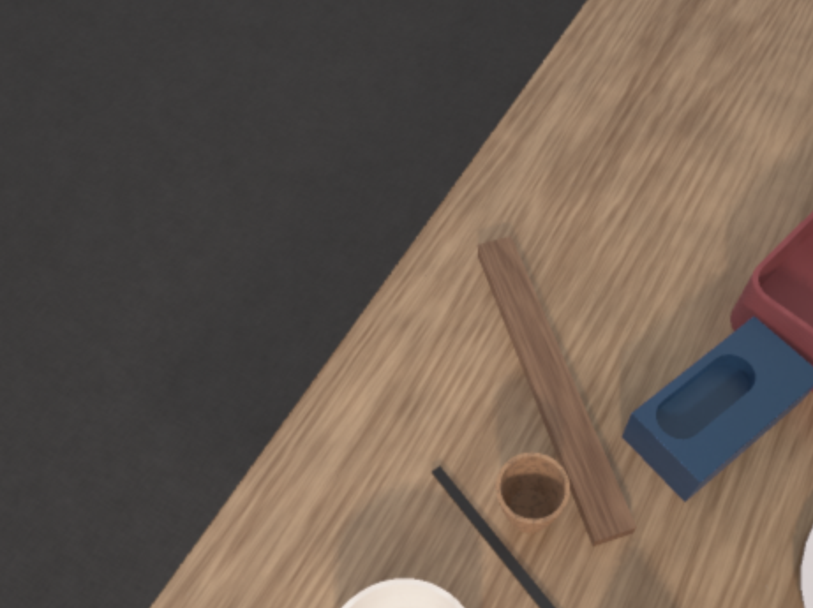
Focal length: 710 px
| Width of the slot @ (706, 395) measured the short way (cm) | 3.4 centimetres |
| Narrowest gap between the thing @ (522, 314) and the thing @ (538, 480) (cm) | 1.5 centimetres |
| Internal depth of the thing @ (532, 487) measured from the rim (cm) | 5.1 centimetres |
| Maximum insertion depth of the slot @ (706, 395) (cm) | 1.7 centimetres |
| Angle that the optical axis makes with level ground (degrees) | 56° |
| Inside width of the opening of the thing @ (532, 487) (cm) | 4.5 centimetres |
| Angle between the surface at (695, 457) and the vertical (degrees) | 90° |
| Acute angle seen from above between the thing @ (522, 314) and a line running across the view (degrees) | 75° |
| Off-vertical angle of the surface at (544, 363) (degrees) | 90° |
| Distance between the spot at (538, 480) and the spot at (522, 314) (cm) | 14.7 centimetres |
